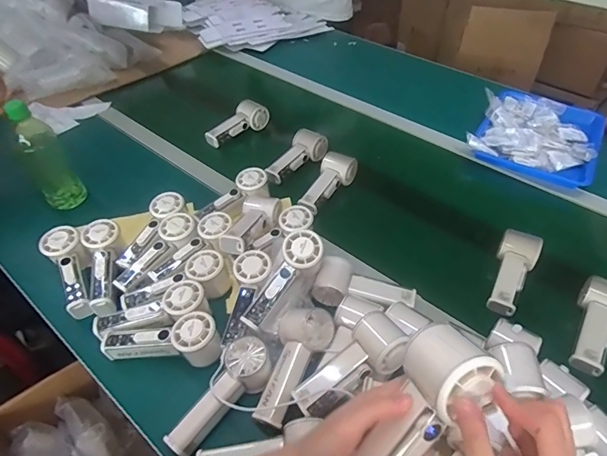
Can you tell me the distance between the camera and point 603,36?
2168mm

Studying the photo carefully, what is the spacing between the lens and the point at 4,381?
49.72 inches

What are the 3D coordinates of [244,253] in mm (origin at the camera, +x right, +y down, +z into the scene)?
(-88, 39, 652)

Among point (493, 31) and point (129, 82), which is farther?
point (493, 31)

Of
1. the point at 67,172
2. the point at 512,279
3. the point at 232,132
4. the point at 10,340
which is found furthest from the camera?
the point at 10,340

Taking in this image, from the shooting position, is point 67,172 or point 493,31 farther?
point 493,31

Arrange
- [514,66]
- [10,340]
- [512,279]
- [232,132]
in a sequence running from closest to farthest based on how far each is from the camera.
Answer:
[512,279] → [232,132] → [10,340] → [514,66]

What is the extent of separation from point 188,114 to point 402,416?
1403 millimetres

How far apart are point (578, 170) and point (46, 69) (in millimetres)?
1301

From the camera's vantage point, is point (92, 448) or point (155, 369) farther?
point (92, 448)

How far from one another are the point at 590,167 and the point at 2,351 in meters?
1.545

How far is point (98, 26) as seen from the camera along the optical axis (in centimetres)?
124.3

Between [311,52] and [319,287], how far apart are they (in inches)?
41.52

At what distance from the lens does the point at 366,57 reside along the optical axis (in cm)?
138.6

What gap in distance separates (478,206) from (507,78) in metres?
1.480

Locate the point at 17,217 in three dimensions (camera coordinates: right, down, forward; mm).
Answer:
(-545, -21, 846)

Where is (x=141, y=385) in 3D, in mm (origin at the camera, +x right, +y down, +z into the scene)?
(-240, 236, 650)

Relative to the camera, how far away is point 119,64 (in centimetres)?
122.1

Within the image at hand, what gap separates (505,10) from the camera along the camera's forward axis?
1.904m

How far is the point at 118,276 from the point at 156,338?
141 mm

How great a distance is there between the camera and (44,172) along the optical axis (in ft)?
2.665

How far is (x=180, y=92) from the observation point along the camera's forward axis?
1.420m

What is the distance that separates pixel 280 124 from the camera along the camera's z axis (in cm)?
175.2
